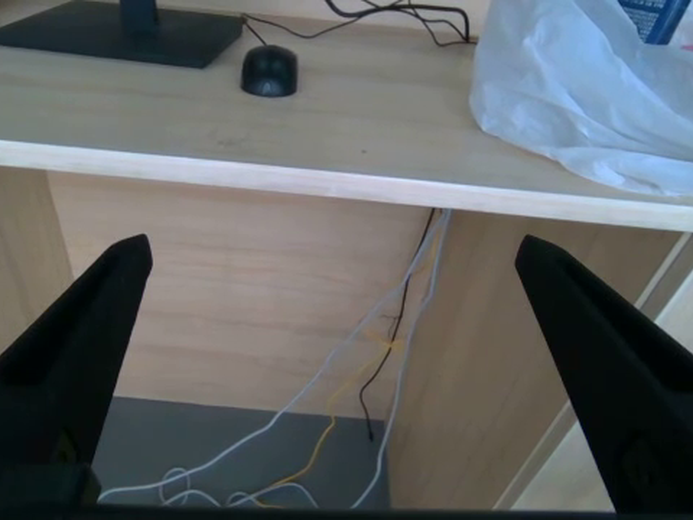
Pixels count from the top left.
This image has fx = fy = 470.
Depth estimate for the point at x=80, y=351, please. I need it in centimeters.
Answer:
About 8.3 cm.
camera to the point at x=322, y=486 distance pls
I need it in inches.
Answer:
42.3 in.
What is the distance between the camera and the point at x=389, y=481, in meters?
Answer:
1.100 m from the camera.
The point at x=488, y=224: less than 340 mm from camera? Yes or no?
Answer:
no
